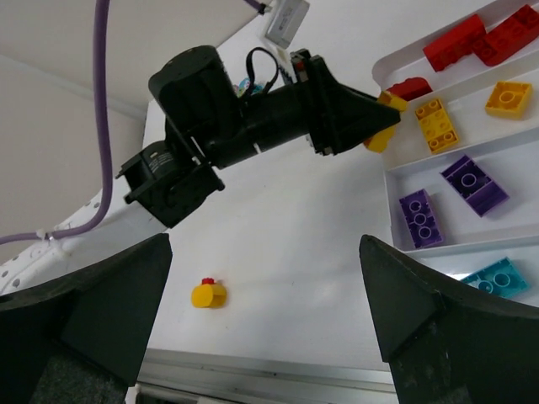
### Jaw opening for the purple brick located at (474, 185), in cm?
2.9 cm.

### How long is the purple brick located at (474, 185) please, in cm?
6.1 cm.

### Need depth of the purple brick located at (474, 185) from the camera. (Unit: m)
0.319 m.

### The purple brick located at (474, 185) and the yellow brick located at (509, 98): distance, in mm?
106 mm.

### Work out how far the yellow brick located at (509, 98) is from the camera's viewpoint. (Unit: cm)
34.0 cm.

